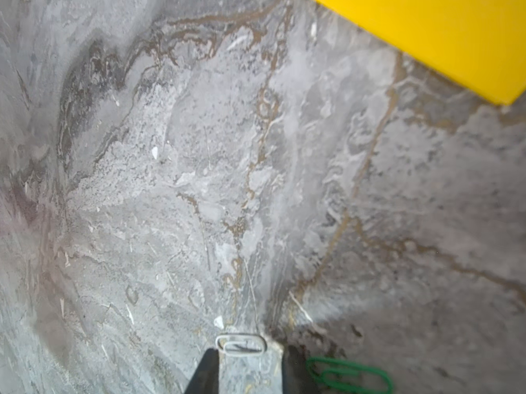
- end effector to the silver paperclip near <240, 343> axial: 0.016 m.
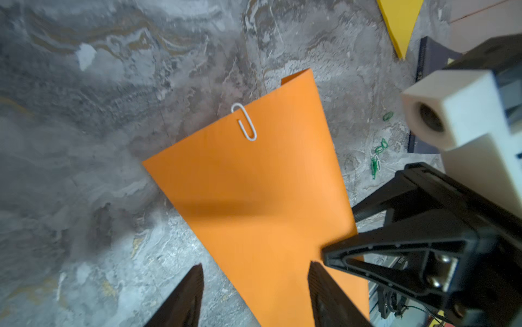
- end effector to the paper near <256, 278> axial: 0.025 m.
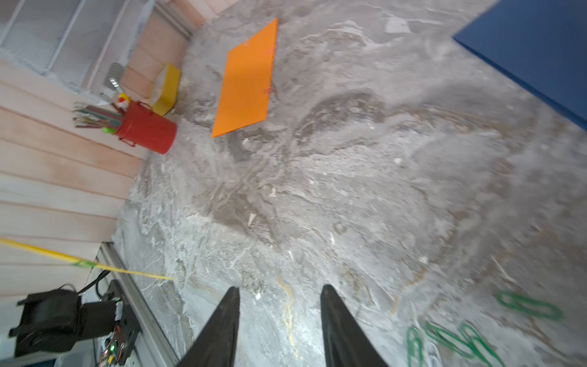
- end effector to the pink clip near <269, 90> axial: 0.326 m.
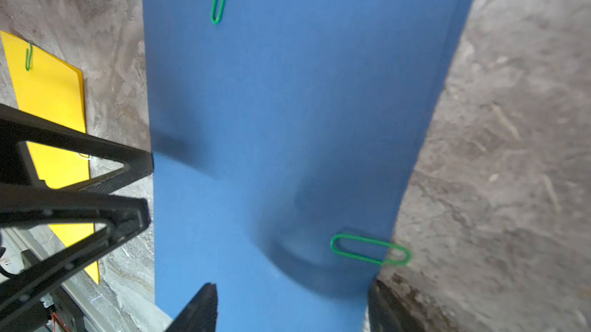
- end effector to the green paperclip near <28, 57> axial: 0.177 m.
